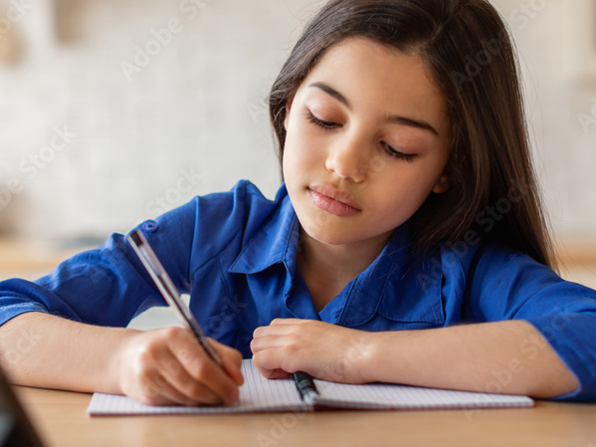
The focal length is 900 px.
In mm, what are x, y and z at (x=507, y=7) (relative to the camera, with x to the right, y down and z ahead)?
(726, -749, 3192)

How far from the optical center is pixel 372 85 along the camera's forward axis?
1.15 meters

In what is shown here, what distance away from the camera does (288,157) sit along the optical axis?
4.02 feet

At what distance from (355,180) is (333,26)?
9.4 inches

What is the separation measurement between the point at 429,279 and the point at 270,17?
83.4 inches

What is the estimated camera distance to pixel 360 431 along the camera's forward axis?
792mm

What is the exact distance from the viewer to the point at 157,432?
0.78 metres

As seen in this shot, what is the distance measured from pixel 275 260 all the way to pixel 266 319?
3.7 inches

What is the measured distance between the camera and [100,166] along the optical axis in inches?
130

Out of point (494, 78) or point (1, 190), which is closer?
point (494, 78)

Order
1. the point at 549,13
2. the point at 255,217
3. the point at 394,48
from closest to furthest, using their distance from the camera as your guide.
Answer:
the point at 394,48
the point at 255,217
the point at 549,13

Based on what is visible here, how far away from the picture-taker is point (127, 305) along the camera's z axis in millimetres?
1304

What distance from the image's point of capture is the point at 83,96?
329 cm

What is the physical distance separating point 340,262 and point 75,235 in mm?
2017

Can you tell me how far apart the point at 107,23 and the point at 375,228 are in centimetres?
230

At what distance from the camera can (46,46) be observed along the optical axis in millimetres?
3281

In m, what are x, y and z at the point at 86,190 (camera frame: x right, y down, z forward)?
(-0.79, -0.12, 3.31)

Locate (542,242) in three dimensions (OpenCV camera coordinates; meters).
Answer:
(0.35, 0.03, 1.31)

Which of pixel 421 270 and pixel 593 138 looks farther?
pixel 593 138

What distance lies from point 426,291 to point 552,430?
0.50m

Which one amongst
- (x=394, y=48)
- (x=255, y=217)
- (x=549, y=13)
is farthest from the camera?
(x=549, y=13)

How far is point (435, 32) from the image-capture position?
47.3 inches
